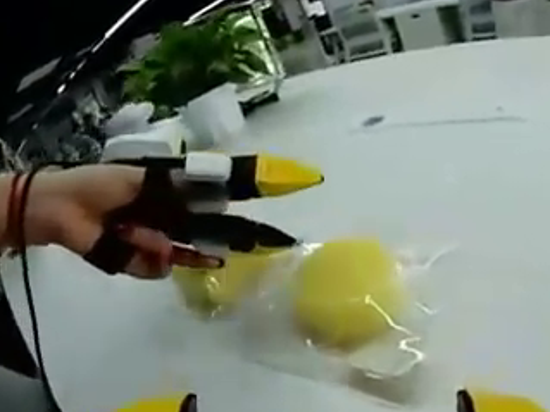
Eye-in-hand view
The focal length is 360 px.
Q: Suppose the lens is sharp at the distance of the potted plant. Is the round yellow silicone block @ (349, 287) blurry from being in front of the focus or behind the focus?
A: In front of the focus
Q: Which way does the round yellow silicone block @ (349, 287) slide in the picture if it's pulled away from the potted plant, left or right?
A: Right
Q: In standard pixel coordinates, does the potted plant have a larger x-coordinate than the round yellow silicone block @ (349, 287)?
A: No
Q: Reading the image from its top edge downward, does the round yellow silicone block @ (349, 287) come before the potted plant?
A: No
